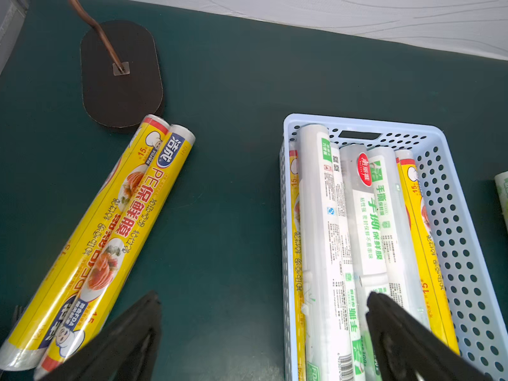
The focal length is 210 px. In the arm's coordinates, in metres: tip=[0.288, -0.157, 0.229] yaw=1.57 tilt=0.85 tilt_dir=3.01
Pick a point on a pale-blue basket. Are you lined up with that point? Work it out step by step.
Pale-blue basket: at (361, 124)
Where the gripper would land, going straight down: (245, 283)
Offset right in the image ~ 0.163 m
Offset up in the image ~ 0.205 m
Image right, in the arm's axes = (cos(yaw), sin(yaw)) = (cos(1.57), sin(1.57)) = (0.001, 1.000)
Image up, in the arm's axes = (-sin(yaw), cos(yaw)) = (-1.000, 0.001)
Move = offset right * image right + offset up * image up = 0.163 * (0.001, 1.000) + 0.205 * (-1.000, 0.001) = (-0.205, 0.163) m
Target = tip + move = (0.288, -0.157) + (-0.205, 0.163) = (0.083, 0.006) m
Length of the move = sqrt((-0.205)**2 + 0.163**2) = 0.262 m
Lined up (within 0.02 m)? 0.262 >= 0.02, so no
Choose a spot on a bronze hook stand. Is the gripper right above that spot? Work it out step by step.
Bronze hook stand: at (122, 70)
Where the gripper would land, going straight down: (245, 283)
Offset right in the image ~ -0.216 m
Offset up in the image ~ 0.311 m
Image right, in the arm's axes = (cos(yaw), sin(yaw)) = (cos(1.57), sin(1.57)) = (0.001, 1.000)
Image up, in the arm's axes = (-sin(yaw), cos(yaw)) = (-1.000, 0.001)
Move = offset right * image right + offset up * image up = -0.216 * (0.001, 1.000) + 0.311 * (-1.000, 0.001) = (-0.311, -0.216) m
Target = tip + move = (0.288, -0.157) + (-0.311, -0.216) = (-0.023, -0.373) m
Length of the move = sqrt((-0.311)**2 + (-0.216)**2) = 0.379 m
Lined up (within 0.02 m)? 0.379 >= 0.02, so no
